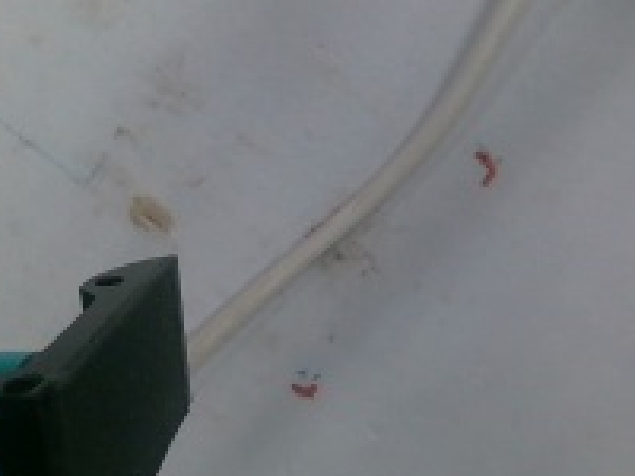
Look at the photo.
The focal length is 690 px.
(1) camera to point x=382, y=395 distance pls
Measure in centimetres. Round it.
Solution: ~23 centimetres
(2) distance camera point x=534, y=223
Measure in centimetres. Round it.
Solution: ~22 centimetres
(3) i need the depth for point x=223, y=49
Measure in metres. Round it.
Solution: ~0.23 metres
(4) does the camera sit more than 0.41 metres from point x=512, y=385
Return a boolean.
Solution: false
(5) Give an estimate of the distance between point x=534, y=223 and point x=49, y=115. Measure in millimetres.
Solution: ~164 millimetres
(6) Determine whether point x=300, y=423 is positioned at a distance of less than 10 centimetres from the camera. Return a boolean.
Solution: false
